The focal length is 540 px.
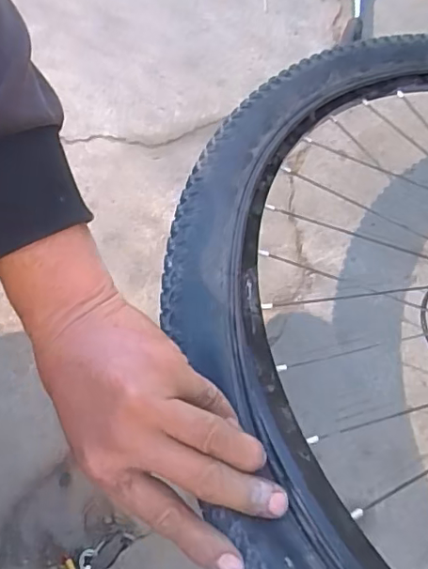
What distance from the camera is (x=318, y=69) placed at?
19.05 inches

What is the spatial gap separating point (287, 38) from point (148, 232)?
1.111ft

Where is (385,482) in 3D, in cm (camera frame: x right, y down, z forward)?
(16.3, 19.1, 55.6)

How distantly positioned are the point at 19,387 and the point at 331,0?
64.1cm

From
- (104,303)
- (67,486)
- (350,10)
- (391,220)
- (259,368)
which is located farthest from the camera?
(350,10)

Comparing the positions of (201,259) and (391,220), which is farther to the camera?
(391,220)

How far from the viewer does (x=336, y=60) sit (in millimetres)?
495

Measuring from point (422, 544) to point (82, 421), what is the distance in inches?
15.91

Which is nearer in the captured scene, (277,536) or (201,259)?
(277,536)

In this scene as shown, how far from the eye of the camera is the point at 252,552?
0.285 meters

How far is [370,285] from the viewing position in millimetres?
623

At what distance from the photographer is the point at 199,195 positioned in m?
0.388

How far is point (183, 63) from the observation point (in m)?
0.690

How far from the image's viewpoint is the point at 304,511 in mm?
308

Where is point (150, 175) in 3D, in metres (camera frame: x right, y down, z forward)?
(-0.079, -0.135, 0.644)

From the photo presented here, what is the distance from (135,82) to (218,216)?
0.385 m

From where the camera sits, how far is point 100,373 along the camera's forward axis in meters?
0.273

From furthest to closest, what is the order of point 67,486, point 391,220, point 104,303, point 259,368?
point 391,220 → point 67,486 → point 259,368 → point 104,303

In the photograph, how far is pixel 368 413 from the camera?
0.576m

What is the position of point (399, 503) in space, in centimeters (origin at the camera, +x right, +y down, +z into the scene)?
(17.3, 20.7, 54.6)

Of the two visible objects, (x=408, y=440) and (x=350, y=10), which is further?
(x=350, y=10)

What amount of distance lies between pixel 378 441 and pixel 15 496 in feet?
1.204

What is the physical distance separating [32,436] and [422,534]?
1.267 feet
